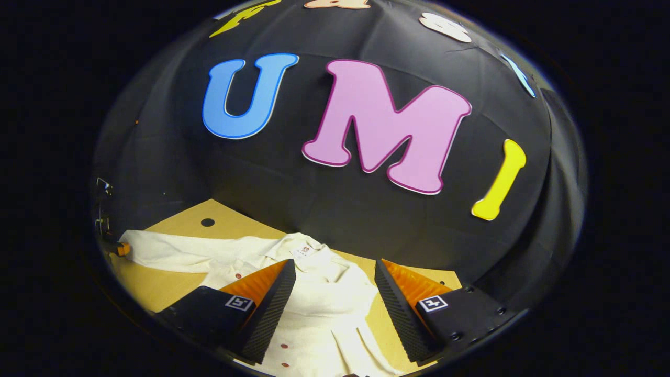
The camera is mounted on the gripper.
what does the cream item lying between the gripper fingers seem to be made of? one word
fabric
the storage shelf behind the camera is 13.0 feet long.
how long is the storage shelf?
the storage shelf is 13.0 feet long.
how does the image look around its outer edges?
the edges fade to black around a rounded, fisheye-style view.
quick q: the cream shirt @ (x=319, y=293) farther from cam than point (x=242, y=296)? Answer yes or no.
yes
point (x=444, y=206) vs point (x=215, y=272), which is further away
It's point (x=444, y=206).
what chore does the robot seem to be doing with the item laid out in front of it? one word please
folding
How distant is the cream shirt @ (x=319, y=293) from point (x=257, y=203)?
My estimate is 0.373 m.
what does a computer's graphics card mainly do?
renders images for the display
